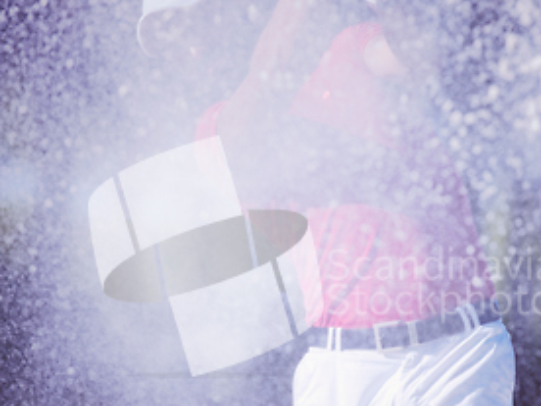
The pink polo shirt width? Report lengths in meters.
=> 0.55
